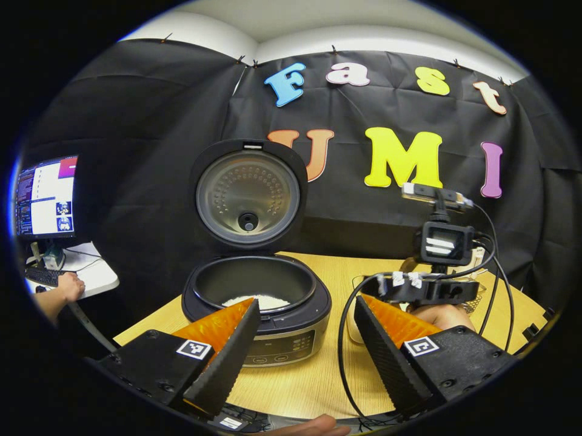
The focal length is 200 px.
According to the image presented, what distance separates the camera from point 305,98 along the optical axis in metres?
0.73

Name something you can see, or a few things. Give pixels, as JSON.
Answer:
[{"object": "worktop", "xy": [310, 381]}]

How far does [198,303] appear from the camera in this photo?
191mm

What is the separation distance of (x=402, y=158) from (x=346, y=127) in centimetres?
26.7

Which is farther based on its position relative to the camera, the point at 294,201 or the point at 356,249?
the point at 356,249

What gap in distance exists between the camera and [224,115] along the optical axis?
2.715 feet

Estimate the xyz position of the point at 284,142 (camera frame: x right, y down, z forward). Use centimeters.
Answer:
(-3.4, -37.4, 78.4)

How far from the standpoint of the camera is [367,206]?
2.243 ft

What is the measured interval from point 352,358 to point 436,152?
2.536ft

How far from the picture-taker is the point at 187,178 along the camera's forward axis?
30.48 inches

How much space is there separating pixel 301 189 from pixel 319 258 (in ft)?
1.54

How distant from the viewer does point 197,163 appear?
10.29 inches

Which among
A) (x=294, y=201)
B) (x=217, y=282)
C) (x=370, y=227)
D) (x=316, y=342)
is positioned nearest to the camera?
(x=316, y=342)

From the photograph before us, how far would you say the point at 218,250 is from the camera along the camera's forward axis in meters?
0.33

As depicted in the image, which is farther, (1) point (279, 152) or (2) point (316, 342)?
(1) point (279, 152)

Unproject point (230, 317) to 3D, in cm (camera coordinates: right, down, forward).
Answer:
(-4.2, 7.4, 10.8)

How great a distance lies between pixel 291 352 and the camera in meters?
0.17

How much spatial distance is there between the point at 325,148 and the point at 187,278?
93.3cm
